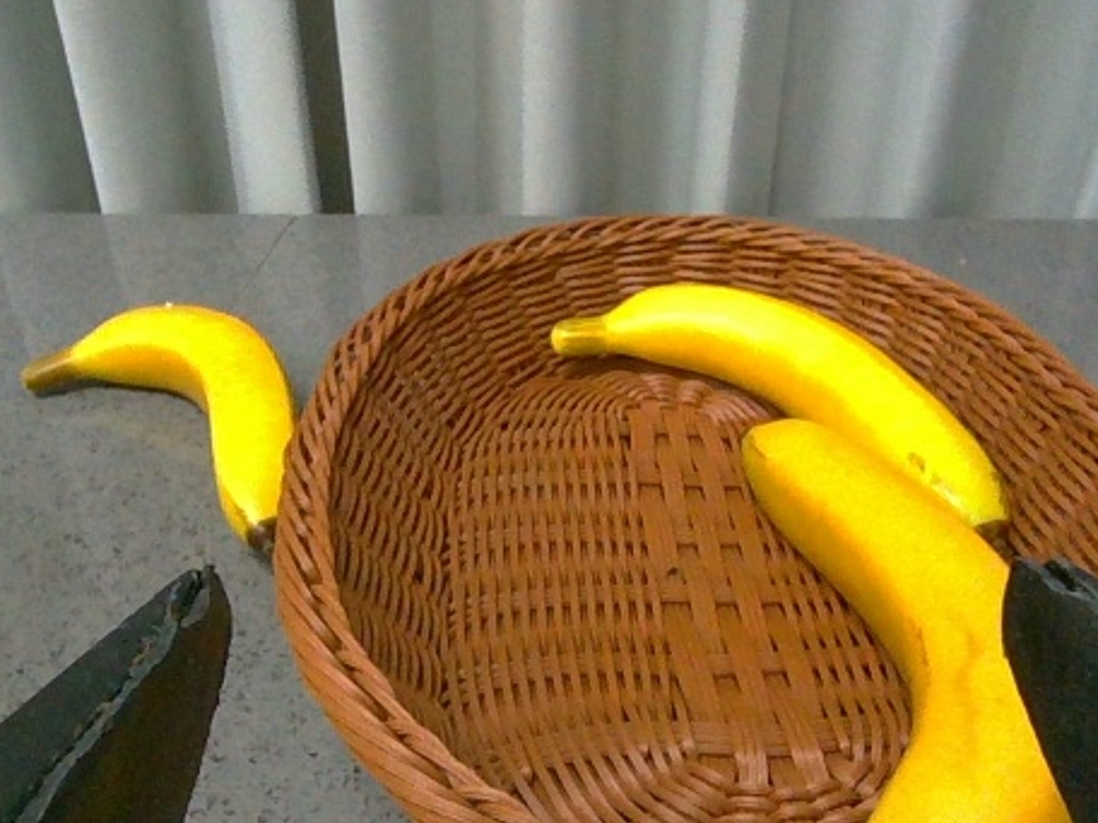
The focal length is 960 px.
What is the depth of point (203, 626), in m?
0.093
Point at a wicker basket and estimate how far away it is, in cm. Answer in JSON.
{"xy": [552, 624], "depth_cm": 29.9}
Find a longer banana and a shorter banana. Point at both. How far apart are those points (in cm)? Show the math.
Longer banana: pixel (774, 347), depth ≈ 38.3 cm
Shorter banana: pixel (201, 354), depth ≈ 40.3 cm
Difference in the image plane ≈ 23.5 cm
Depth difference = 40.3 - 38.3 = 2.0 cm
Distance = √(difference in the image plane² + depth difference²) = √(23.5² + 2.0²) = 23.6 cm
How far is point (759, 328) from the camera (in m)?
0.390
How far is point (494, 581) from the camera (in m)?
0.314
